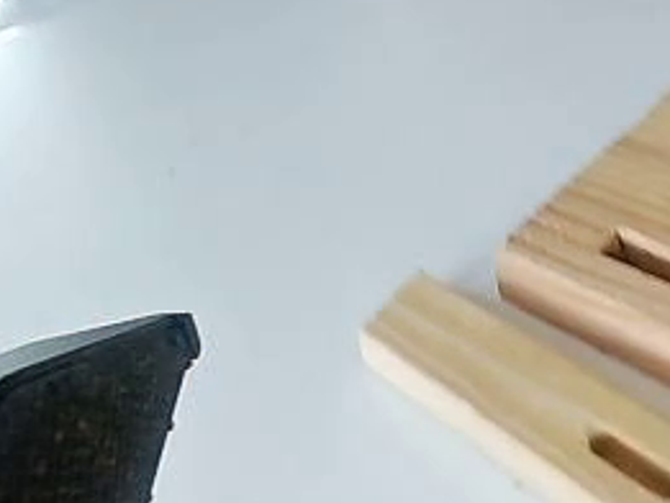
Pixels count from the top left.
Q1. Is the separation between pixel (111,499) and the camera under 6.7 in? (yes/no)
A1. yes

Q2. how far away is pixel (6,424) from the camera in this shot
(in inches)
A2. 2.8 in or so.

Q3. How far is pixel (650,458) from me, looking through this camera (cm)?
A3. About 21.0 cm.

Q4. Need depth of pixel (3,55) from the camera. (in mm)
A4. About 578 mm from the camera.

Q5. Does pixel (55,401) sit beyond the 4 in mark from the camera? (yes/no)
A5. no

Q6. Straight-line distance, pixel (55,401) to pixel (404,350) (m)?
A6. approx 0.196 m

